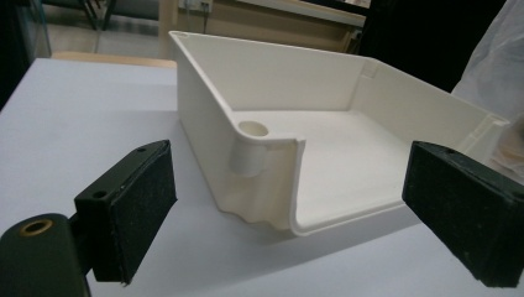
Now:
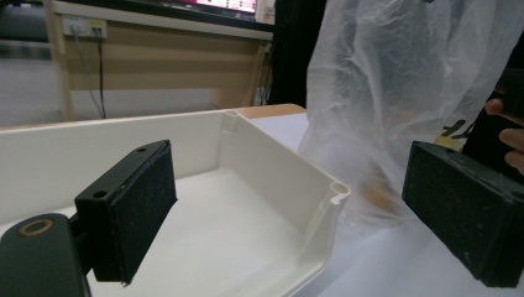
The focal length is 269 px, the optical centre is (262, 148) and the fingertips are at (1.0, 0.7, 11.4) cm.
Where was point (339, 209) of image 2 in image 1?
[502, 131]
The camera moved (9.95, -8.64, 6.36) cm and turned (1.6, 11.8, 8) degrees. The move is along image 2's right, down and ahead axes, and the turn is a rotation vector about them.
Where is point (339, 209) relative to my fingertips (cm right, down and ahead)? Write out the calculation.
Match in image 1: (502, 131)
Lens distortion: small
With the camera's turn undone = (502, 131) rotated by (-1.6, -11.8, -8) degrees = (413, 115)
Disparity in y = 115 − 209 = -94 px
Pixels from centre = 115 − 148 = -33 px
Depth = (focal length × move down − pixels from centre × move ahead) ÷ disparity = (269 × (-8.64) − (-33) × 6.36) ÷ (-94) = (-2324.16 − (-209.88)) ÷ (-94) = -2114.28 ÷ (-94) = 22.5 cm
Right of the camera = (x − centre x) × depth ÷ focal length = (339 − 262) × 22.5 ÷ 269 = 6.4 cm
Down from the camera = (y − centre y) × depth ÷ focal length = (209 − 148) × 22.5 ÷ 269 = 5.1 cm
From the fingertips = (right, down, depth) − fingertips = (6.4, 5.1, 22.5) − (1.0, 0.7, 11.4) = (5.4, 4.4, 11.1) cm
Between the fingers? no
